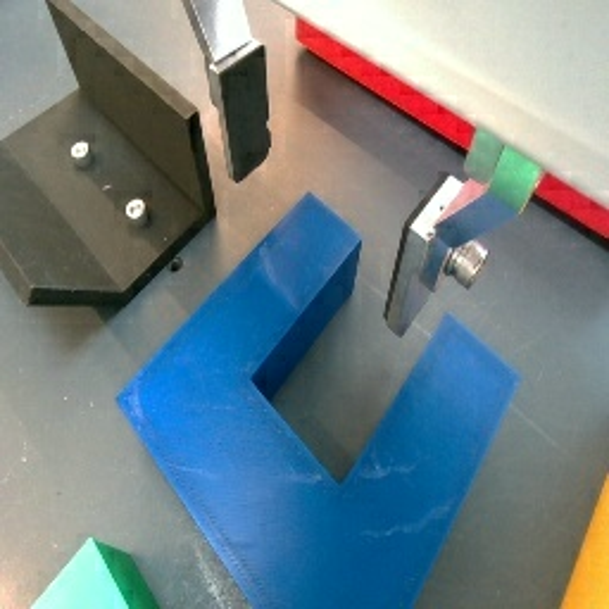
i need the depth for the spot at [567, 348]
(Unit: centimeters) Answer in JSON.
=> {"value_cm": 16.7}
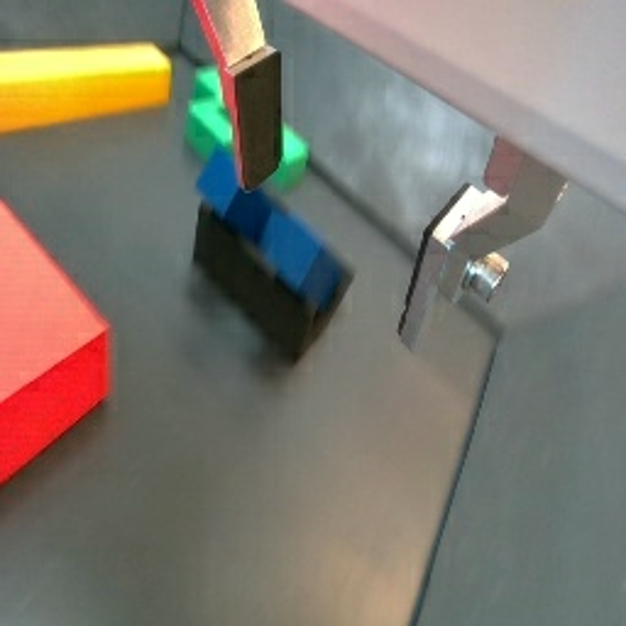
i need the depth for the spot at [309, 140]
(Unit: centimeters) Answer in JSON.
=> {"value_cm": 52.2}
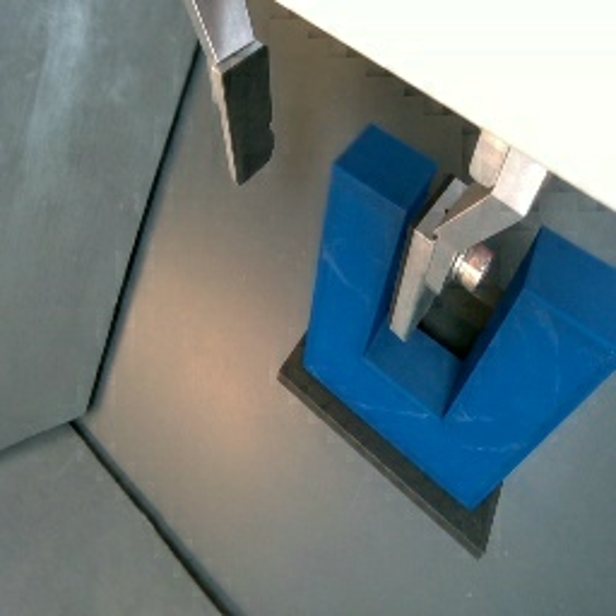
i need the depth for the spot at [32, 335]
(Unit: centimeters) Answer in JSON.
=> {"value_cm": 28.2}
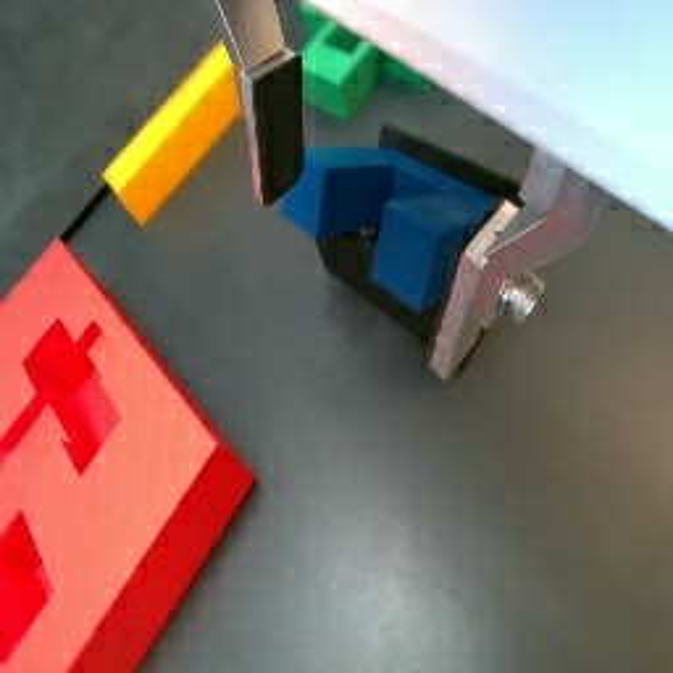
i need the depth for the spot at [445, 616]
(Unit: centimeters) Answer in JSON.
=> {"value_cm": 20.6}
